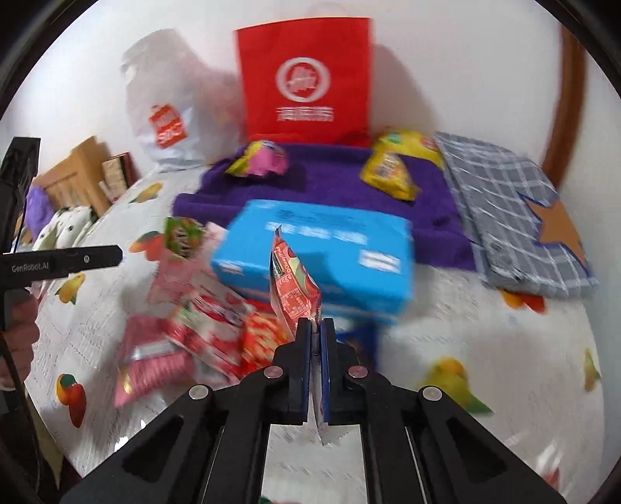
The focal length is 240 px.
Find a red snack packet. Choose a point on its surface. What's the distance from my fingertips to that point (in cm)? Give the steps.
Where the fingertips would meet: at (317, 329), depth ≈ 12.9 cm
Red snack packet: at (295, 287), depth ≈ 13.4 cm
Forward = object depth − fingertip depth = 13.4 − 12.9 = 0.5 cm
Right of the fingertips ≈ -1.2 cm
Down from the fingertips ≈ -2.3 cm
Total distance = √(forward² + right² + down²) = √(0.5² + (-1.2)² + (-2.3)²) = 2.6 cm
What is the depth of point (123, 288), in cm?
22.5
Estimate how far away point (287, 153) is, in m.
0.388
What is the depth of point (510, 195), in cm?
29.2
